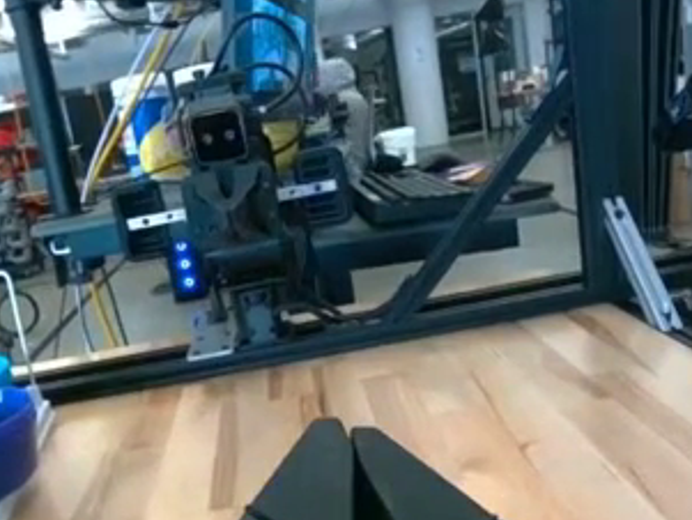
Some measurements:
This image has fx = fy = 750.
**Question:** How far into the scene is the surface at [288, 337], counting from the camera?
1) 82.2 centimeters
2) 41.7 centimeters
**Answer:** 1)

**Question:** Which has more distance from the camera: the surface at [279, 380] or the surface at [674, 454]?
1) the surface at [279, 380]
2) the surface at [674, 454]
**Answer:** 1)

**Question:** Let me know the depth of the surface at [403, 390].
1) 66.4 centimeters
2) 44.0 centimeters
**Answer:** 1)

